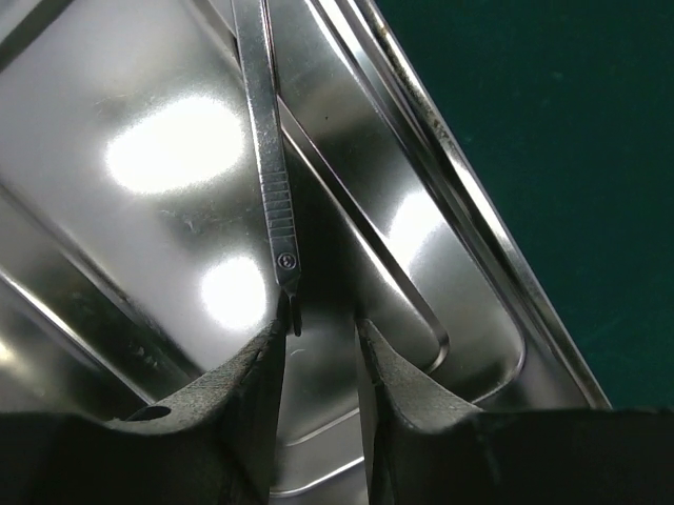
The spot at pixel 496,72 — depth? Roughly 4.8 in
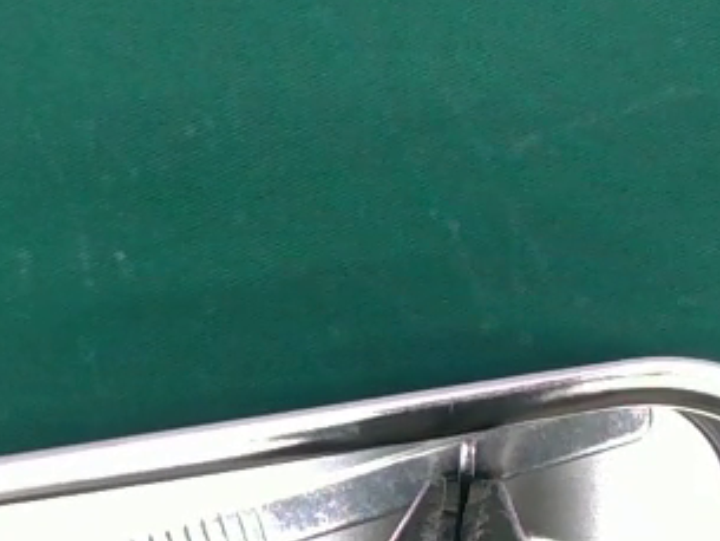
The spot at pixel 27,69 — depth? Roughly 6.2 in
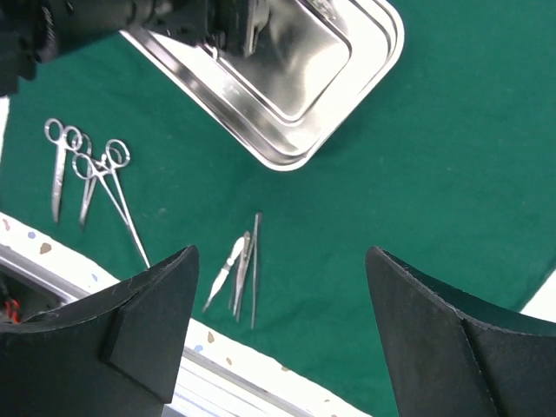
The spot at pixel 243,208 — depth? Roughly 14.6 in
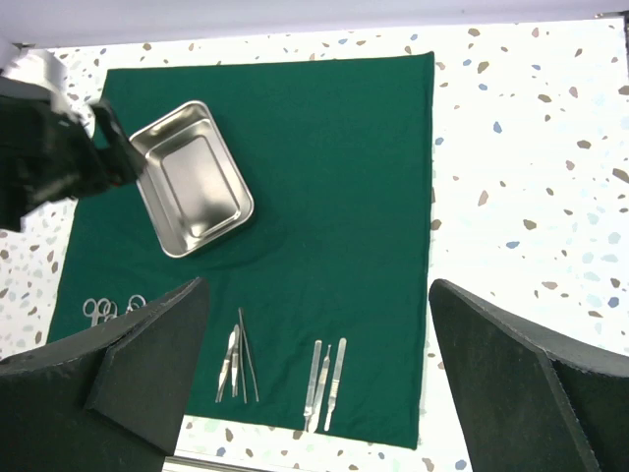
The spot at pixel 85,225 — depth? Roughly 26.6 in
